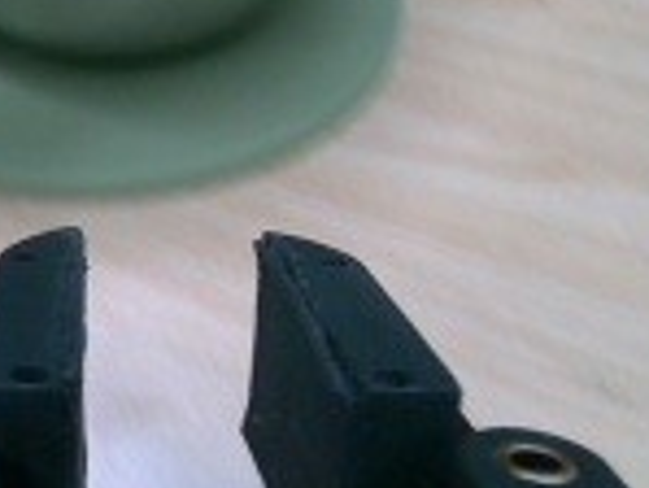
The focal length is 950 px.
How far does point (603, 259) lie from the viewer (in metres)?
0.207

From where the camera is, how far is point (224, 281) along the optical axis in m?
0.185

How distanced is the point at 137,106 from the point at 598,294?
0.331 feet

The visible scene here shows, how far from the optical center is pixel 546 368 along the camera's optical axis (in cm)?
18.5

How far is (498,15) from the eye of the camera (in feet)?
0.852

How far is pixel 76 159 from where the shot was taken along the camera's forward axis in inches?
7.69

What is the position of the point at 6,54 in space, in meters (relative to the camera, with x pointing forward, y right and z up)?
(0.212, -0.073, 0.044)

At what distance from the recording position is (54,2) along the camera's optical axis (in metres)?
0.186

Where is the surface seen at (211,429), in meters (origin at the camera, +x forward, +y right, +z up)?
(0.163, -0.020, -0.032)

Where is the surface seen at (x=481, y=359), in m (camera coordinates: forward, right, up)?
(0.184, 0.027, -0.021)

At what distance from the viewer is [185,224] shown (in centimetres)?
19.3

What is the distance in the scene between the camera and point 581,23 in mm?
263

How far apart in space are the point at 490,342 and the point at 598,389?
0.020m

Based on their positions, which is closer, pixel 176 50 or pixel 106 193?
pixel 106 193

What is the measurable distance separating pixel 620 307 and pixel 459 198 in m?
0.038

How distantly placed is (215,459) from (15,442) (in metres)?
0.096

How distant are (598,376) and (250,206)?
0.238 feet

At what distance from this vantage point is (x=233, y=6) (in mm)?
207

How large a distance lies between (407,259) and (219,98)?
55mm
